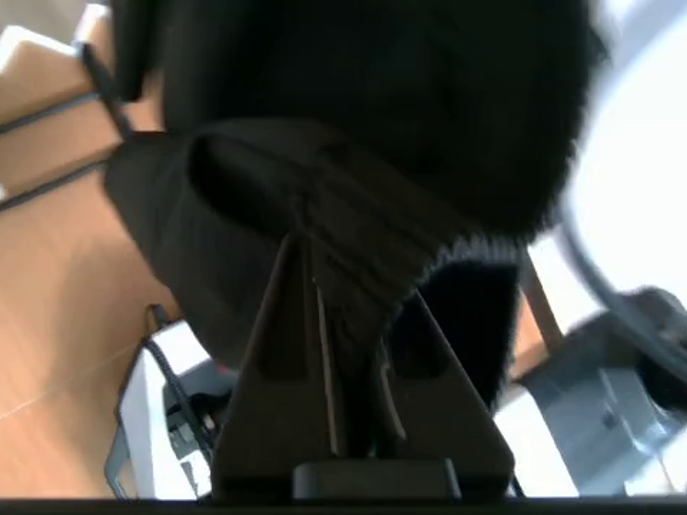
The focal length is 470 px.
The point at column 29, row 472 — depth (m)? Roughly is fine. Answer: 1.00 m
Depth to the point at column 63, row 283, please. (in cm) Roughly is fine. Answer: 106 cm
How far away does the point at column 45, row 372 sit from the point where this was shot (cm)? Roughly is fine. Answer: 103 cm
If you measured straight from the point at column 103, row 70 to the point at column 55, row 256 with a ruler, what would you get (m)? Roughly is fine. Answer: 0.46 m
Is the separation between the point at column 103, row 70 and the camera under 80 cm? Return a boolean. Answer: false
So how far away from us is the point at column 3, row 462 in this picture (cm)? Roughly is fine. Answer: 98 cm
